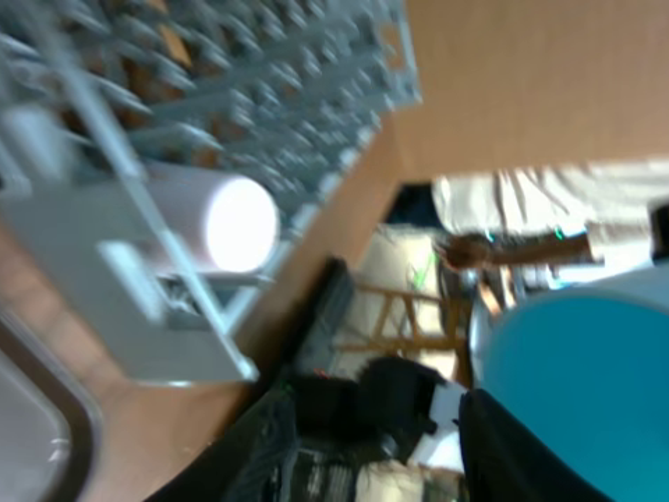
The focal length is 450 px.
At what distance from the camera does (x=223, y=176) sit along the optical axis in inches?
10.48

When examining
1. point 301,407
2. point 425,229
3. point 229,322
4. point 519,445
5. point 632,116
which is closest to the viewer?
point 519,445

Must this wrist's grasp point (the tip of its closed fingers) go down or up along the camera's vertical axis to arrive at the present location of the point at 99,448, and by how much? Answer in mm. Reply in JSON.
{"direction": "down", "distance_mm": 86}

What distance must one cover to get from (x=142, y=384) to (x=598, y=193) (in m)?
0.980

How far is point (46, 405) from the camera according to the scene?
0.273 metres

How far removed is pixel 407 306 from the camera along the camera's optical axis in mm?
2565

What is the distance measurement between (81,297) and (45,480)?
10.5 centimetres

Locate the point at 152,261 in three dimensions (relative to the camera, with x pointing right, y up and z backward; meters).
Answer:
(-0.100, -0.006, -0.259)

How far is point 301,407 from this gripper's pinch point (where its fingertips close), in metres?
0.348

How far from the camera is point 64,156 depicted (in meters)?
0.224

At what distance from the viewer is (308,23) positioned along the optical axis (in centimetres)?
50.8

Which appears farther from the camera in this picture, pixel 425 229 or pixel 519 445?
pixel 425 229

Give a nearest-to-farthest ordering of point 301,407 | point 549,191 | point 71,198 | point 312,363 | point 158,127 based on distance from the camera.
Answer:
point 71,198, point 158,127, point 301,407, point 312,363, point 549,191

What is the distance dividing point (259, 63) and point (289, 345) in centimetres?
28.3

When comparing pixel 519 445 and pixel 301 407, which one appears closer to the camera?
pixel 519 445

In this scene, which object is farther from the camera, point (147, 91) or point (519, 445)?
point (147, 91)

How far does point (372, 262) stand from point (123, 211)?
2.674m

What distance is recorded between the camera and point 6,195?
0.243 metres

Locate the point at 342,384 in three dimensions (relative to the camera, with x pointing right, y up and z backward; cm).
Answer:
(0.8, -12.4, -42.2)

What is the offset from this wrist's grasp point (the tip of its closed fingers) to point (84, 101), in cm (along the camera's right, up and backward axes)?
(-10.8, 9.5, -9.7)

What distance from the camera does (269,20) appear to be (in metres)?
0.443

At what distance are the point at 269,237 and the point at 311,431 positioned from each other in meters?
0.212

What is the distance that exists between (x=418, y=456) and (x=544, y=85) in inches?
23.59

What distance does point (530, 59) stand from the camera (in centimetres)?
67.7

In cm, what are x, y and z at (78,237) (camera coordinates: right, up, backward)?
(-13.2, 0.7, -24.6)

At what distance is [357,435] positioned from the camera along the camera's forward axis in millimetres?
387

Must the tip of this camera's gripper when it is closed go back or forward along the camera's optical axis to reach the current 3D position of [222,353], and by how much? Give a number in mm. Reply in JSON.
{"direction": "forward", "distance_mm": 174}
